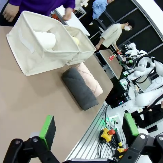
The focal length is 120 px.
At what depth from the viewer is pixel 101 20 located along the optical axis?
4384mm

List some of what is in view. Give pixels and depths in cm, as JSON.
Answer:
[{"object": "grey towel", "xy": [80, 88], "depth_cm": 55.3}]

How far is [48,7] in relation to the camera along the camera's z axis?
0.710 metres

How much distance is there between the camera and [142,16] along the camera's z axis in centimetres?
362.1

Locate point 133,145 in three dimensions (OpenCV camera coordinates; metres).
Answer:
(0.040, 0.050, 0.081)

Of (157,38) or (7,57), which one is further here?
(157,38)

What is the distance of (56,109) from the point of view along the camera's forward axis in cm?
46.2

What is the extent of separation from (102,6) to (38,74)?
11.223 ft

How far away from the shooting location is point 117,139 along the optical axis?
2.966ft

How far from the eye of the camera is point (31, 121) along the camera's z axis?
348mm

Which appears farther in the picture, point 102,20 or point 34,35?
point 102,20

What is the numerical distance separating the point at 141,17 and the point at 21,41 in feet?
14.965

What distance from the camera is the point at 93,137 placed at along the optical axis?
76.1cm

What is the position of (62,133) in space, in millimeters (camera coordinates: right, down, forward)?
(-70, 188, 416)

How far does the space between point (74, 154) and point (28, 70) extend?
0.473 metres

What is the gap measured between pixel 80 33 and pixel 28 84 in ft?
2.057

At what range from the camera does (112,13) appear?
13.548 feet
